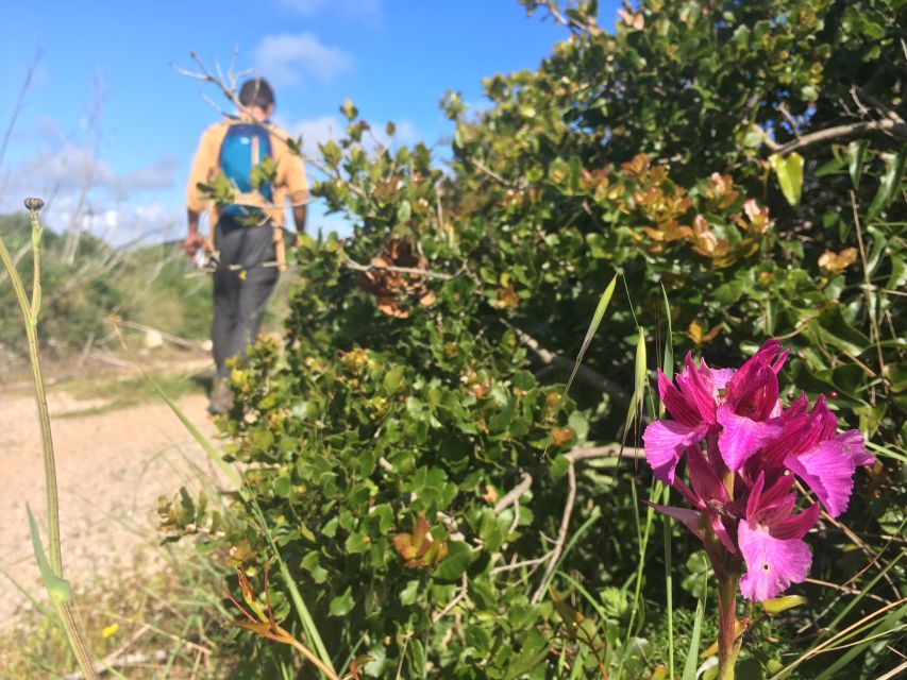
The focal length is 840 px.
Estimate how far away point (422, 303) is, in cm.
242.6
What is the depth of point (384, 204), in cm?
243.1
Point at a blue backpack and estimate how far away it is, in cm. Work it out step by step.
Location: (242, 165)
Edge pixels: (244, 122), (245, 219)
Size in the image = √((245 - 244)² + (219 - 122)²) = 97 px
True size ≈ 49.1 cm
Depth = focal length · true size / size in the image = 840 · 49.1 / 97 = 425.2 cm
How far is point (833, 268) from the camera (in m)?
2.092
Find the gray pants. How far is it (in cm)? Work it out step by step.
Location: (240, 288)
Edge pixels: (223, 377), (249, 226)
Size in the image = √((249 - 223)² + (377 - 226)²) = 153 px
True size ≈ 79.2 cm
Depth = focal length · true size / size in the image = 840 · 79.2 / 153 = 434.8 cm
